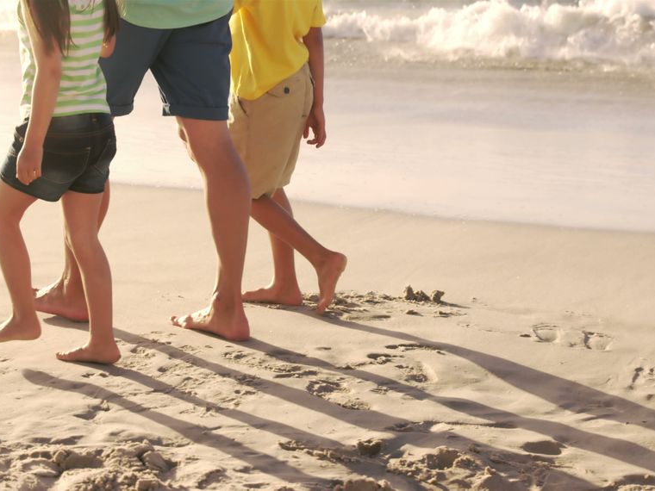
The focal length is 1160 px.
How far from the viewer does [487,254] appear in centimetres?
490

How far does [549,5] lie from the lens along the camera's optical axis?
551 inches

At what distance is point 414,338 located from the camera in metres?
3.81

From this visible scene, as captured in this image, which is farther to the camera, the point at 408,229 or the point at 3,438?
the point at 408,229

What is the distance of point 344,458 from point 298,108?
1511 millimetres

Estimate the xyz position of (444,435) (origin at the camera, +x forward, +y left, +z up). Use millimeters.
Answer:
(3004, -303, -493)

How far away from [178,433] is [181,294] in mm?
1400

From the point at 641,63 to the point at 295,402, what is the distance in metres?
9.23

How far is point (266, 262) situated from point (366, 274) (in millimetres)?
423

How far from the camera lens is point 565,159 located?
6.90 meters

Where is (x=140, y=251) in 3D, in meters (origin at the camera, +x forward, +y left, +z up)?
(4.87, 0.79, -0.02)

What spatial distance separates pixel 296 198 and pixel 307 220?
47 centimetres

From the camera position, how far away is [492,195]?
5.97 m

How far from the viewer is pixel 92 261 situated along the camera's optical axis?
3.36 m

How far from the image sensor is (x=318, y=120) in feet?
13.5

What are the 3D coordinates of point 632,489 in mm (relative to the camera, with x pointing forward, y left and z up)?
(2758, -726, -582)

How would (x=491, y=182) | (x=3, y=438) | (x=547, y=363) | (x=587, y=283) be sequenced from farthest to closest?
(x=491, y=182), (x=587, y=283), (x=547, y=363), (x=3, y=438)

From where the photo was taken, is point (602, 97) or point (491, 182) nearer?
point (491, 182)

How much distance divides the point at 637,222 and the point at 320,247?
2055 millimetres

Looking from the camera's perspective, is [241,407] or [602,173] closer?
[241,407]

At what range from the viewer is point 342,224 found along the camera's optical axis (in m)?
5.37

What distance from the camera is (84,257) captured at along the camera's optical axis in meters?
3.35

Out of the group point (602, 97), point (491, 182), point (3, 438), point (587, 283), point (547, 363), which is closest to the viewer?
point (3, 438)
